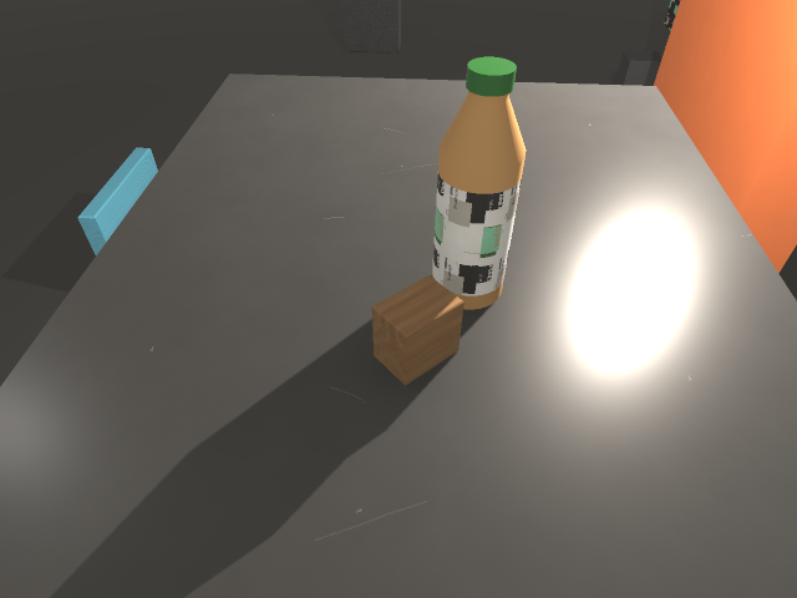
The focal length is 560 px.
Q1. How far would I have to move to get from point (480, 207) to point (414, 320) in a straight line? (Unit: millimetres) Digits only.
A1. 90

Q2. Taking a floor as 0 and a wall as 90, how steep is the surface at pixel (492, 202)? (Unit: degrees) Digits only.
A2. 90

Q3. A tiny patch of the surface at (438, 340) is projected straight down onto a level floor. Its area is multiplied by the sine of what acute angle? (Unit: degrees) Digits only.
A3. 0

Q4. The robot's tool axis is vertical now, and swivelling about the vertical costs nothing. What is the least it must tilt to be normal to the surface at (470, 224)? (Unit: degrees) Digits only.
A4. 90

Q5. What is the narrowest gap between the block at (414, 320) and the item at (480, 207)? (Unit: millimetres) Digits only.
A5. 29

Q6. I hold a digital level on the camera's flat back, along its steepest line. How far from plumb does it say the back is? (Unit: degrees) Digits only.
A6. 43

